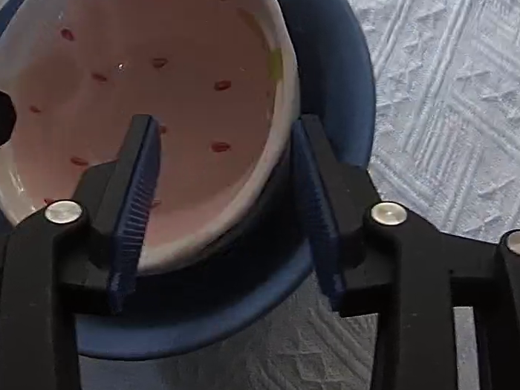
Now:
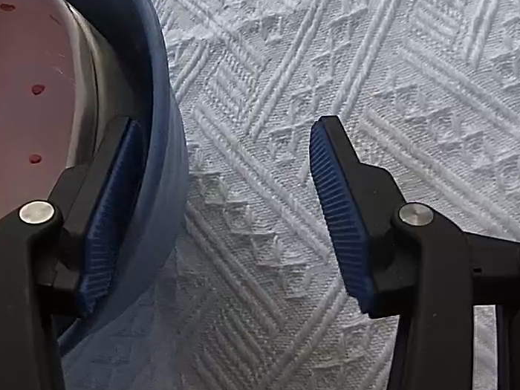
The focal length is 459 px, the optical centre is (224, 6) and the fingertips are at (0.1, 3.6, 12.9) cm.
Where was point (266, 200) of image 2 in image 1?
[371, 165]
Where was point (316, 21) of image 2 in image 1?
[403, 16]
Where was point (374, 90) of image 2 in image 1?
[456, 74]
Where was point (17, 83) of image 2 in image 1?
[135, 58]
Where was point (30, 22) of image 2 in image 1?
out of view
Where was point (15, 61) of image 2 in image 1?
[143, 34]
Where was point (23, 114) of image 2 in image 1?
[142, 86]
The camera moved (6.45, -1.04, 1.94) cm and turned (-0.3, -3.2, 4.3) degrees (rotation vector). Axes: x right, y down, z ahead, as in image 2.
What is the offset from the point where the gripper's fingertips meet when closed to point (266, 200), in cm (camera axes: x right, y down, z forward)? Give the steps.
Match in image 1: (371, 165)
Lens distortion: too large to triangulate
Depth by eye ≈ 16.2 cm
Right of the camera ≈ 1.6 cm
Down from the camera ≈ 7.3 cm
Offset = (right, down, depth) − fingertips = (1.6, 7.3, 16.2) − (0.1, 3.6, 12.9) = (1.5, 3.7, 3.3) cm
Would closing now pinch that exact spot? no
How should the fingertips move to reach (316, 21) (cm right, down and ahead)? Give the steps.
Match in image 1: (403, 16)
Lens distortion: too large to triangulate
Depth by eye ≈ 19.8 cm
Right of the camera = (x − centre x) × depth / focal length = (316 − 224) × 19.8 / 459 = 4.0 cm
Down from the camera = (y − centre y) × depth / focal length = (21 − 6) × 19.8 / 459 = 0.6 cm
Offset = (right, down, depth) − fingertips = (4.0, 0.6, 19.8) − (0.1, 3.6, 12.9) = (3.9, -3.0, 6.9) cm
Would closing now pinch that exact spot? no
